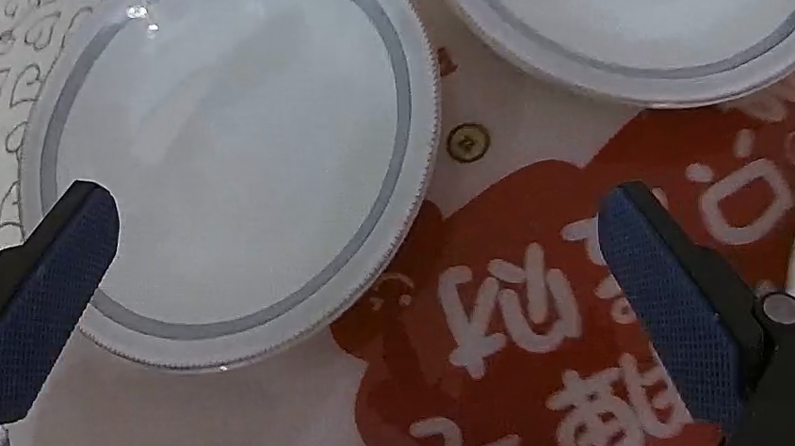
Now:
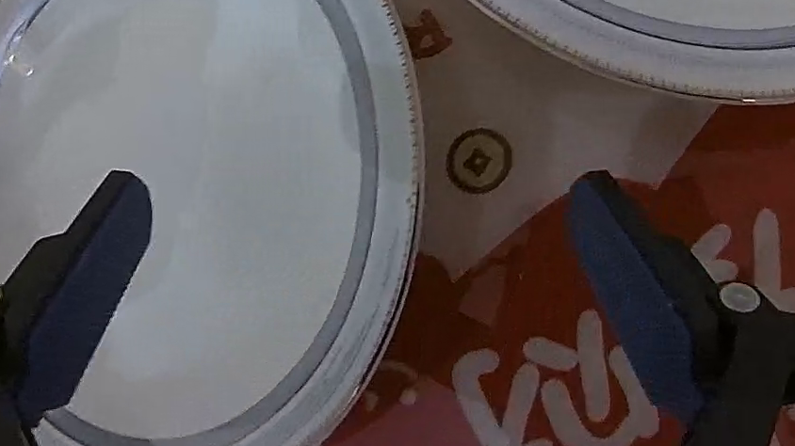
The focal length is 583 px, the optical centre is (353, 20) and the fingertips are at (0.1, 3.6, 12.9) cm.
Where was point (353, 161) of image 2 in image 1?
[388, 138]
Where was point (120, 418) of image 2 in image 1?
[163, 308]
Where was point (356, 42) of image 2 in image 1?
[403, 60]
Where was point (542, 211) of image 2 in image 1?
[506, 177]
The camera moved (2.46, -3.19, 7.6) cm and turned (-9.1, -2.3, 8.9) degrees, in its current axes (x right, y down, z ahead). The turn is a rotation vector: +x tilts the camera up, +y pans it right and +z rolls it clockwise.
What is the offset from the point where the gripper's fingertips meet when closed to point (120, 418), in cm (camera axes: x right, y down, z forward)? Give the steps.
Match in image 1: (163, 308)
Lens distortion: too large to triangulate
Depth by eye ≈ 13.6 cm
Right of the camera ≈ -7.1 cm
Down from the camera ≈ 12.1 cm
Offset = (right, down, depth) - fingertips = (-7.1, 12.1, 13.6) - (0.1, 3.6, 12.9) = (-7.2, 8.5, 0.7) cm
Between the fingers? no
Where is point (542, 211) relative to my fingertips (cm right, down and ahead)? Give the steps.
Match in image 1: (506, 177)
Lens distortion: large, but it has little effect on this depth
Without the rotation = (506, 177) rotated by (9.1, 2.3, -8.9) degrees = (542, 56)
Disparity in y = 56 - 211 = -155 px
Pixels from centre = 56 - 20 = 36 px
Depth = (focal length * move down - pixels from centre * move ahead) / disparity = (583 * (-3.19) - 36 * 7.6) / (-155) = (-1859.77 - 273.6) / (-155) = -2133.37 / (-155) = 13.8 cm
Right of the camera ≈ 4.8 cm
Down from the camera ≈ 4.9 cm
Offset = (right, down, depth) - fingertips = (4.8, 4.9, 13.8) - (0.1, 3.6, 12.9) = (4.7, 1.3, 0.9) cm
Between the fingers? maybe
